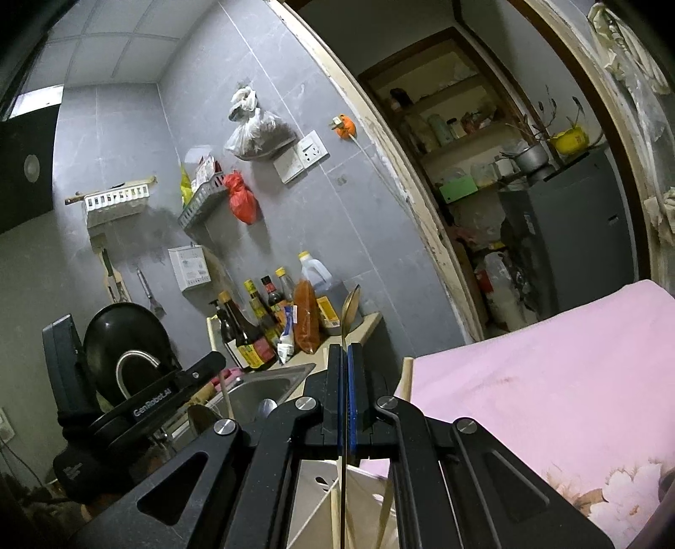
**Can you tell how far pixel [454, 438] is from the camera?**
Approximately 6.1 cm.

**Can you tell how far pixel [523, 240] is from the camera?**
Approximately 103.3 cm.

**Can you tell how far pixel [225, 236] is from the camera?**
Approximately 92.1 cm.

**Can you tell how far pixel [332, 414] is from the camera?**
Approximately 7.7 cm.

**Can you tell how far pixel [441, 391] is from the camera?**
Approximately 29.5 cm.

